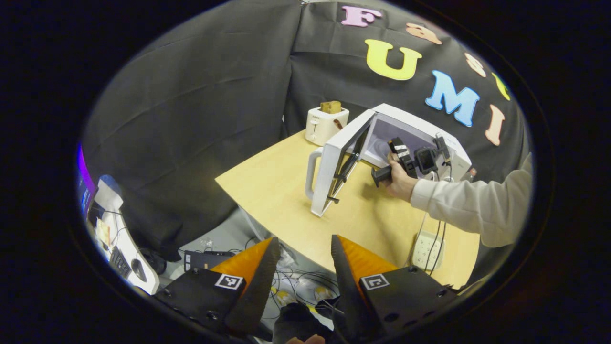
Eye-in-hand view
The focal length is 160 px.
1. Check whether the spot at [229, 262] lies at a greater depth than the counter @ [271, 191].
no
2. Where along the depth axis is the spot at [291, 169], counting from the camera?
Its depth is about 57.6 centimeters.
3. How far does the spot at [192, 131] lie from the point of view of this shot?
I'd estimate 59.3 centimeters.
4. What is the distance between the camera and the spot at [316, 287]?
Estimated at 83.3 centimeters.
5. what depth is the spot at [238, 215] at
That's 120.1 centimeters.
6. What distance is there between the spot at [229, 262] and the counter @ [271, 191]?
About 40.1 centimeters apart.
